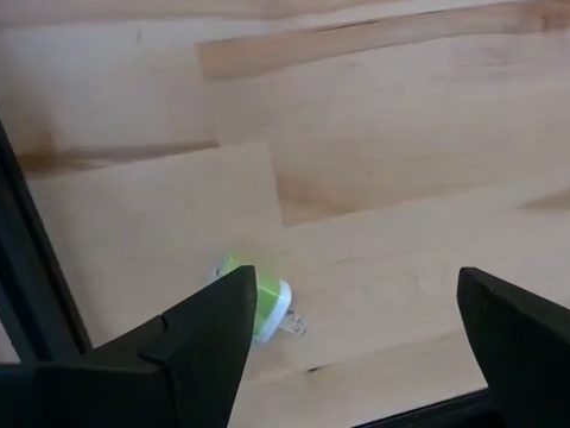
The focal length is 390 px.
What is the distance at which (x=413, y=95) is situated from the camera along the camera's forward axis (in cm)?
18.8

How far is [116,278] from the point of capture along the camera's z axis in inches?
7.63

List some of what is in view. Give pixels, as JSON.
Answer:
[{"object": "green clip", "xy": [259, 304]}]

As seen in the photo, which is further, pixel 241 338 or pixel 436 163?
pixel 436 163

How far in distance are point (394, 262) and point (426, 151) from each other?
6.4 centimetres

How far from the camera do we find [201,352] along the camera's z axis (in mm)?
70

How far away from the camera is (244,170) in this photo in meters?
0.187

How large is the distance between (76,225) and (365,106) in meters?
0.146

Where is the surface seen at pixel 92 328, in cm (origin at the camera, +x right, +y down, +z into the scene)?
(-9.6, 5.7, 20.0)

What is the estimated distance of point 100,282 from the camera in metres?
0.193

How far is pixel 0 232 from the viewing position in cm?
17.0

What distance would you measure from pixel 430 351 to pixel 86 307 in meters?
0.201

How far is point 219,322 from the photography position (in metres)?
0.077

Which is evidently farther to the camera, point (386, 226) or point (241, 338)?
point (386, 226)

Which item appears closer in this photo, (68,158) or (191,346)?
(191,346)

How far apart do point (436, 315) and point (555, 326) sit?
0.181 m

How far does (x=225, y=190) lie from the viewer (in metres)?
0.188

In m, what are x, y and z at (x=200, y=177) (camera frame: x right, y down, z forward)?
(-0.039, -0.017, 0.185)
